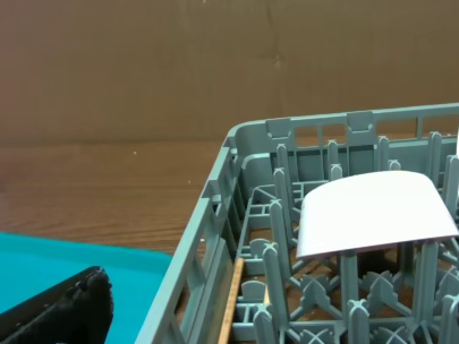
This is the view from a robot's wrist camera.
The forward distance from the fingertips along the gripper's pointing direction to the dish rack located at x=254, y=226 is 0.271 m.
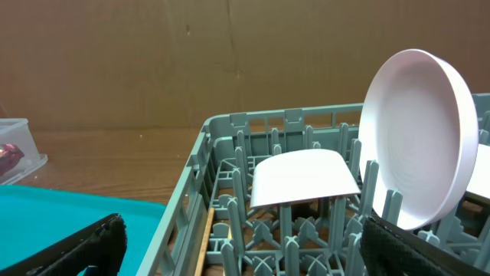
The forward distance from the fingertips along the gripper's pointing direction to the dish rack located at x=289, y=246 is 0.070 m.
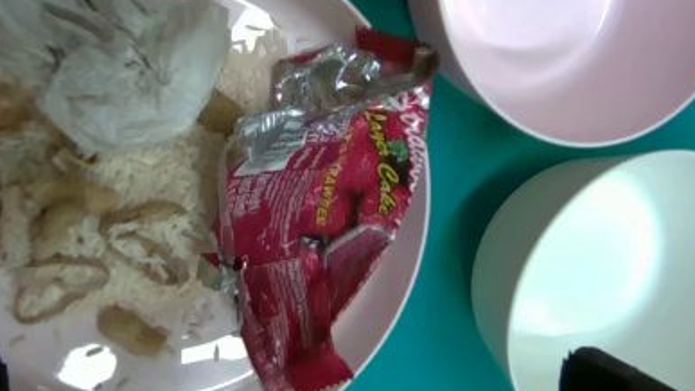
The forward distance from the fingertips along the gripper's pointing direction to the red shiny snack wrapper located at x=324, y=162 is 0.094 m.
